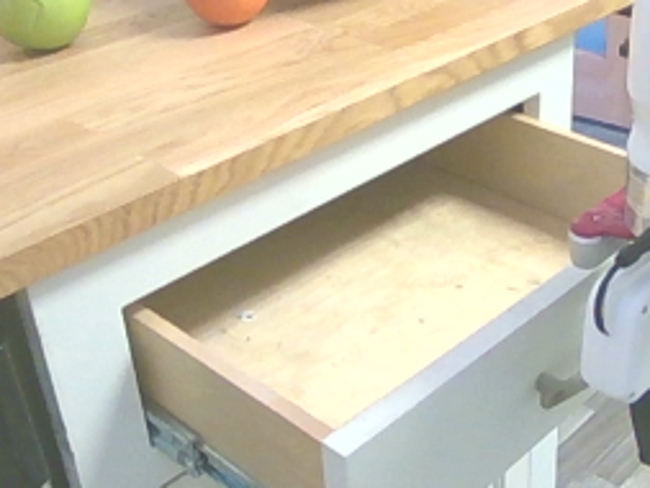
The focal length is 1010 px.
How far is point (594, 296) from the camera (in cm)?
56.4
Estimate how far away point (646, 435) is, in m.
0.660
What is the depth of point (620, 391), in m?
0.583
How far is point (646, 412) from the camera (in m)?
0.646
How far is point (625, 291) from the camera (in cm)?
57.0
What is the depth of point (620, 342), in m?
0.572
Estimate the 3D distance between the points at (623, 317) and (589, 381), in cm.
5.3
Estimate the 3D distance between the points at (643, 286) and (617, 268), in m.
0.019
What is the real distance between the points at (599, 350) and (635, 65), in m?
0.165
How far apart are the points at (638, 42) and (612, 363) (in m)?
0.183
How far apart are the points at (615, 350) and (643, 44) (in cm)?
17.3
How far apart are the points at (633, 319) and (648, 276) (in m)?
0.028
